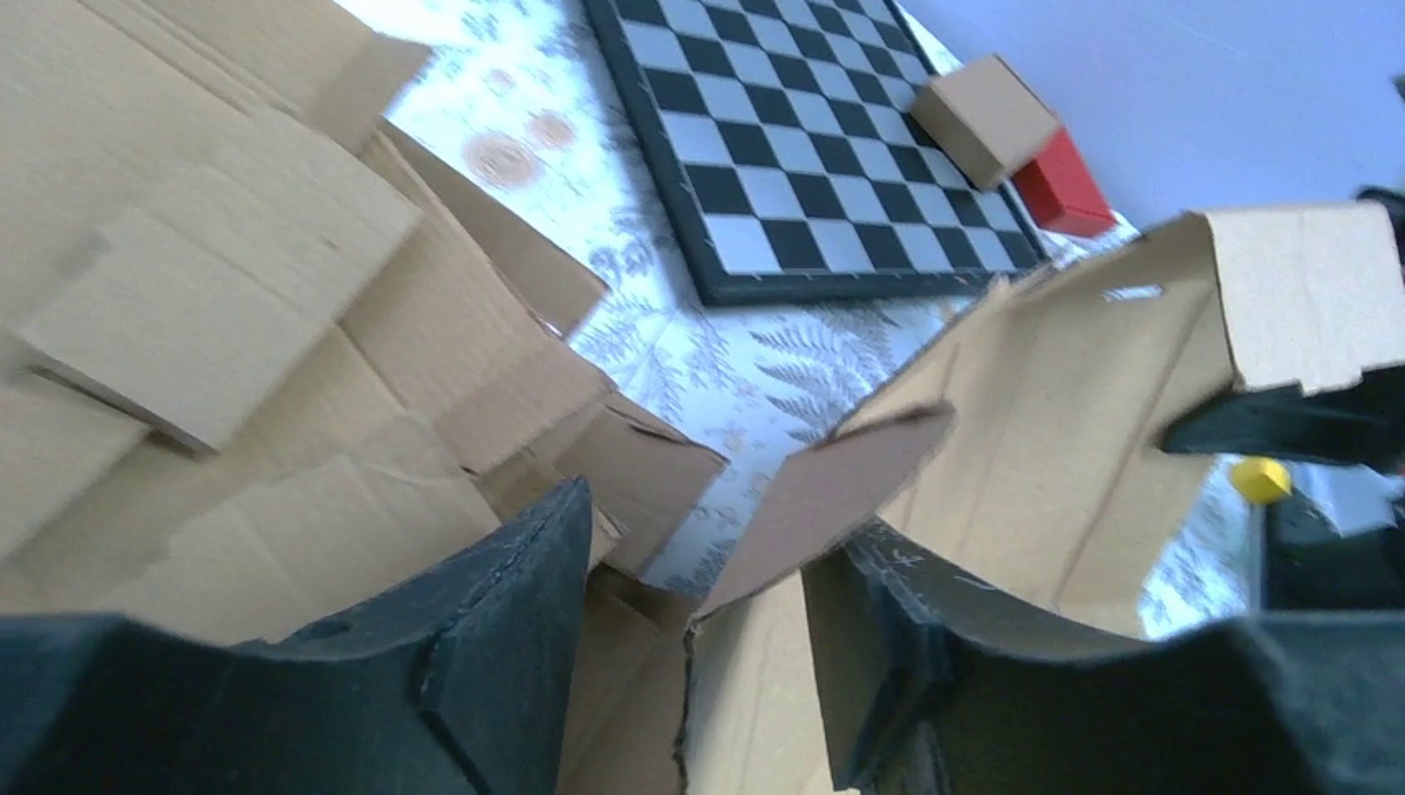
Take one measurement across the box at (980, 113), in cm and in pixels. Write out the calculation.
Actual size: about 8.8 cm
Edges: (945, 75), (1026, 162)
Size in pixels = sqrt((1026 - 945)^2 + (162 - 75)^2) = 119 px
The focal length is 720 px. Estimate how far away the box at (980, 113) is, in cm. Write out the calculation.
Depth = focal length * actual size / size in pixels = 720 * 8.8 / 119 = 53.2 cm
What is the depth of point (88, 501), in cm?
16.9
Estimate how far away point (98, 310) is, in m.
0.17
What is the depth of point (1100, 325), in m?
0.26
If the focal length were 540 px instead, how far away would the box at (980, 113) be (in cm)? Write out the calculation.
Depth = focal length * actual size / size in pixels = 540 * 8.8 / 119 = 39.9 cm
